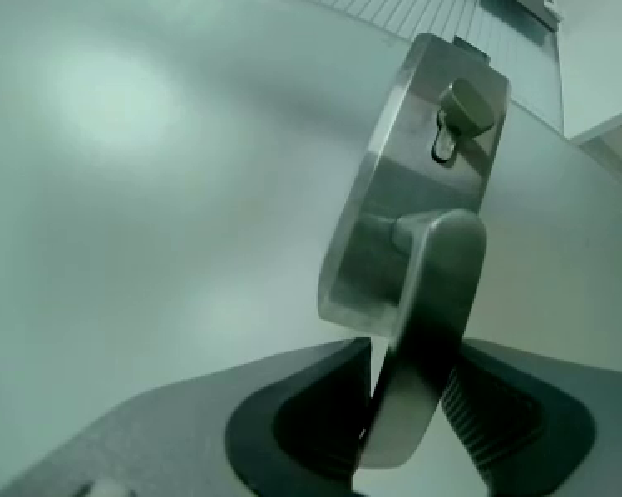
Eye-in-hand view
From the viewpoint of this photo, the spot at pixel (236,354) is 24.5 cm away.
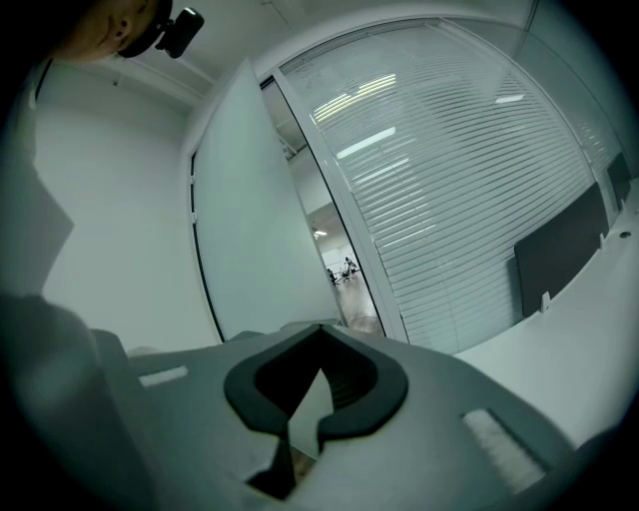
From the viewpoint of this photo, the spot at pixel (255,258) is 57.0 cm away.
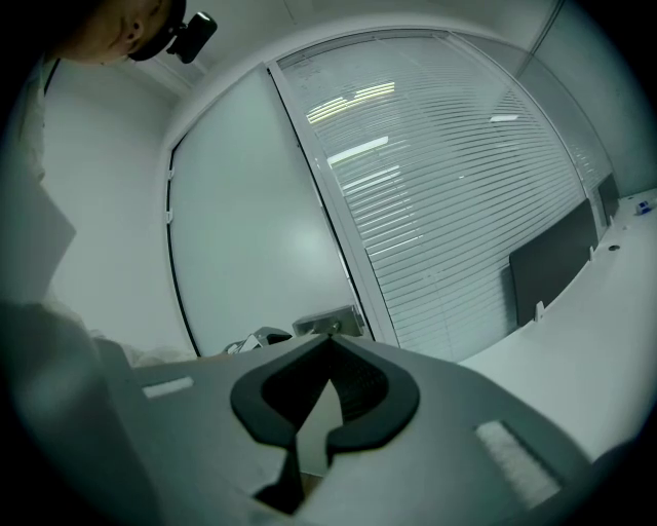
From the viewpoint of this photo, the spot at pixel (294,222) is 45.6 cm away.
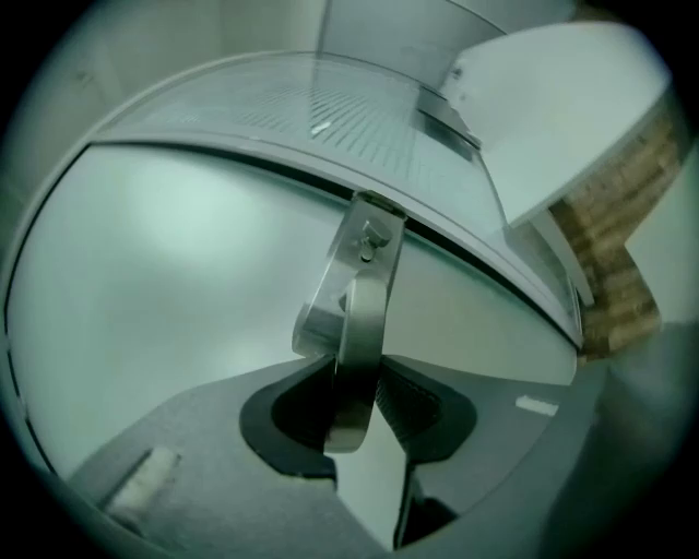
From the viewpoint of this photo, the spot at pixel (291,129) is 22.1 cm away.
